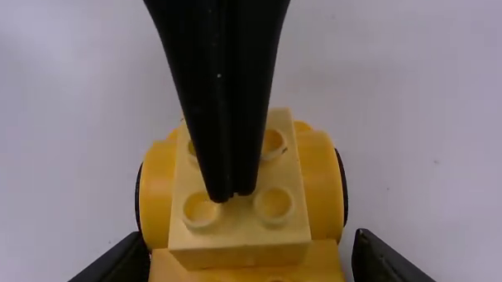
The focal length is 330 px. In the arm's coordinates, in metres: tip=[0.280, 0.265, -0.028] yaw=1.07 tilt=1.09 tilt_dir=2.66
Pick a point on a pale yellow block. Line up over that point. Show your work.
Pale yellow block: at (236, 256)
Spot straight below the gripper: (249, 249)
Offset right in the image ≈ -0.002 m
Offset up in the image ≈ -0.008 m
Image right, in the arm's axes = (cos(yaw), sin(yaw)) = (cos(1.07), sin(1.07)) = (0.480, 0.877)
Image up, in the arm's axes = (-sin(yaw), cos(yaw)) = (-0.877, 0.480)
Move = offset right * image right + offset up * image up = -0.002 * (0.480, 0.877) + (-0.008) * (-0.877, 0.480) = (0.006, -0.006) m
Target = tip + move = (0.280, 0.265) + (0.006, -0.006) = (0.286, 0.259) m
Length of the move = sqrt(0.006^2 + (-0.006)^2) = 0.008 m
Lined up to begin with (within 0.02 m)? 0.008 < 0.02, so yes
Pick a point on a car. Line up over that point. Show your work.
Car: at (324, 189)
Spot straight below the gripper: (249, 249)
Offset right in the image ≈ 0.020 m
Offset up in the image ≈ 0.009 m
Image right, in the arm's axes = (cos(yaw), sin(yaw)) = (cos(1.07), sin(1.07)) = (0.480, 0.877)
Image up, in the arm's axes = (-sin(yaw), cos(yaw)) = (-0.877, 0.480)
Move = offset right * image right + offset up * image up = 0.020 * (0.480, 0.877) + 0.009 * (-0.877, 0.480) = (0.002, 0.022) m
Target = tip + move = (0.280, 0.265) + (0.002, 0.022) = (0.282, 0.287) m
Length of the move = sqrt(0.002^2 + 0.022^2) = 0.022 m
Lined up to begin with (within 0.02 m)? 0.022 >= 0.02, so no
